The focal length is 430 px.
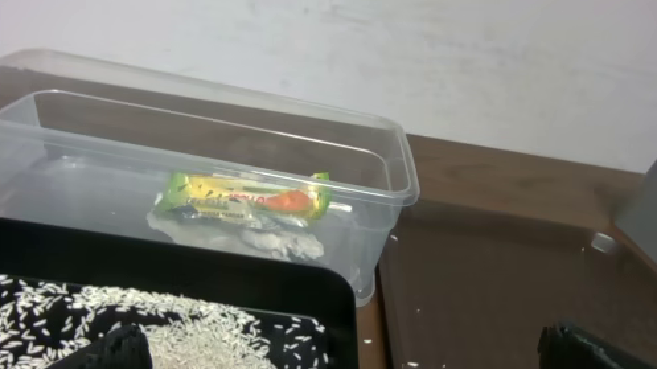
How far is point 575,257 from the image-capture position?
0.445 meters

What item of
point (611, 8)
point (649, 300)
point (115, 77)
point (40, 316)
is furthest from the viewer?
point (611, 8)

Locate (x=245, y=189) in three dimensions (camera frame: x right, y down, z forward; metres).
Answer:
(-0.054, 0.004, 0.285)

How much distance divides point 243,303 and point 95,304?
0.094m

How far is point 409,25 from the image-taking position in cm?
55.9

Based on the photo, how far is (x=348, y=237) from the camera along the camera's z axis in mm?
305

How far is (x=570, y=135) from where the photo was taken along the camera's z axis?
0.655 meters

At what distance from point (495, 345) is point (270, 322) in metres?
0.171

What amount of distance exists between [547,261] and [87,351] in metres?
0.444

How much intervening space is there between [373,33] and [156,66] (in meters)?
0.285

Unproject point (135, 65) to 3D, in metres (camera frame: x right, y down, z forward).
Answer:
(-0.248, -0.153, 0.564)

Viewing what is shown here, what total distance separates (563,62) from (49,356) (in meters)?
0.662

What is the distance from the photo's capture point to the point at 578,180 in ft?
2.046

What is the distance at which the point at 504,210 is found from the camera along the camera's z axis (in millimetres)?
501

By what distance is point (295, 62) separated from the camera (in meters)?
0.575

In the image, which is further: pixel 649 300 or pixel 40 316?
pixel 649 300

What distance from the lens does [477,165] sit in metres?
0.592

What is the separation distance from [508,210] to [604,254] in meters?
0.110

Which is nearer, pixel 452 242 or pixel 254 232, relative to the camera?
pixel 254 232

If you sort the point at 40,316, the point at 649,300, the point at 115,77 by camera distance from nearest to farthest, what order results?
the point at 40,316 → the point at 115,77 → the point at 649,300

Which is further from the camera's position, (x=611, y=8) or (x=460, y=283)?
(x=611, y=8)

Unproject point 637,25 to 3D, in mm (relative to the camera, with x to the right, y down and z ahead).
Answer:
(426, -218, 576)

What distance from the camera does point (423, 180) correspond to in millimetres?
525
